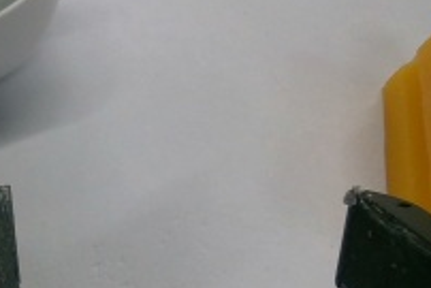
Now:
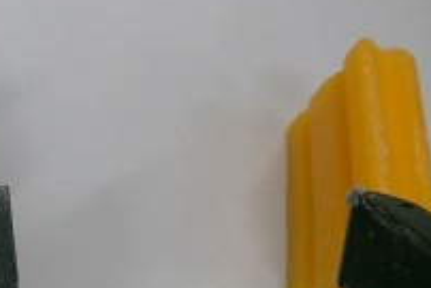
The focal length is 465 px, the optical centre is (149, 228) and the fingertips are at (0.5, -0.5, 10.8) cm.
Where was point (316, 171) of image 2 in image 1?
out of view
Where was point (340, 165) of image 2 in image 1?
out of view
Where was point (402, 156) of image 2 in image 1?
out of view
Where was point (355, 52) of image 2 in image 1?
out of view
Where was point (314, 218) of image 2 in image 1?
[429, 168]
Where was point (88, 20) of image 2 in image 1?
out of view
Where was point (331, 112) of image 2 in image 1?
out of view
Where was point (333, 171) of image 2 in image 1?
out of view
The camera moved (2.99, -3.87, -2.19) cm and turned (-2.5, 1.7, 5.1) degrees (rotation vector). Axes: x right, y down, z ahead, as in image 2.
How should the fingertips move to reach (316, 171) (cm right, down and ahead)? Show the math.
Same point in image 1: out of view, so can't triangulate
Depth by eye ≈ 21.7 cm
Right of the camera = (x − centre x) × depth ÷ focal length = (316 − 149) × 21.7 ÷ 465 = 7.8 cm
Down from the camera = (y − centre y) × depth ÷ focal length = (171 − 228) × 21.7 ÷ 465 = -2.7 cm
From the fingertips = (right, down, depth) − fingertips = (7.8, -2.7, 21.7) − (0.5, -0.5, 10.8) = (7.3, -2.2, 10.9) cm
Between the fingers? no
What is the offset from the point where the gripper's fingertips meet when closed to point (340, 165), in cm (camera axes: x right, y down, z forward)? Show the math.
Same point in image 1: out of view, so can't triangulate
Depth by eye ≈ 19.9 cm
Right of the camera = (x − centre x) × depth ÷ focal length = (340 − 149) × 19.9 ÷ 465 = 8.2 cm
Down from the camera = (y − centre y) × depth ÷ focal length = (165 − 228) × 19.9 ÷ 465 = -2.7 cm
From the fingertips = (right, down, depth) − fingertips = (8.2, -2.7, 19.9) − (0.5, -0.5, 10.8) = (7.7, -2.2, 9.1) cm
Between the fingers? no
